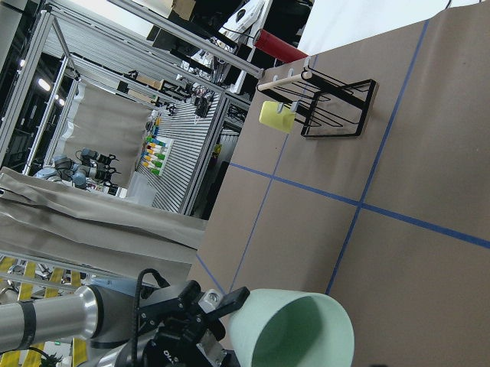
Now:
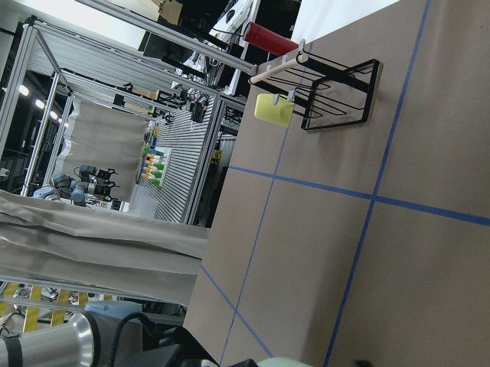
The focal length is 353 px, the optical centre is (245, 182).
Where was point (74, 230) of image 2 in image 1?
[76, 212]
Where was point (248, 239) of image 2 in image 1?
[243, 233]
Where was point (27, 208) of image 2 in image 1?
[33, 188]
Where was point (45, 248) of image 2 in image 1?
[47, 227]
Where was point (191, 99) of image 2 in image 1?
[196, 93]
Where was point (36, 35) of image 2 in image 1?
[52, 21]
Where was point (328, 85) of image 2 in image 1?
[328, 97]
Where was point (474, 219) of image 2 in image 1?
[441, 230]
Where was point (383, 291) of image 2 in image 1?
[360, 287]
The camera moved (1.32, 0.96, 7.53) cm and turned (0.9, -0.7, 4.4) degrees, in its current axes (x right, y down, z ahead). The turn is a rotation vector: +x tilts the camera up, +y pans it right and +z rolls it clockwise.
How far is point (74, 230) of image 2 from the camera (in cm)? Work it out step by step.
Same point in image 1: (76, 212)
Lens distortion: small
Without the rotation = (76, 212) rotated by (-0.9, 0.7, -4.4) degrees = (84, 230)
Disparity in x = 84 − 74 = 10 px
Pixels from centre = 84 − 245 = -161 px
Depth = (focal length × move right − pixels from centre × move ahead) / disparity = (353 × 1.32 − (-161) × 7.53) / 10 = (465.96 − (-1212.33)) / 10 = 1678.29 / 10 = 167.8 cm
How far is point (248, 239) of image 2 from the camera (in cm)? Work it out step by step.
Same point in image 1: (243, 233)
Lens distortion: small
Without the rotation = (243, 233) rotated by (-0.9, 0.7, -4.4) degrees = (251, 239)
Disparity in x = 251 − 248 = 3 px, too small to triangulate
Depth by eye ≈ 106.4 cm
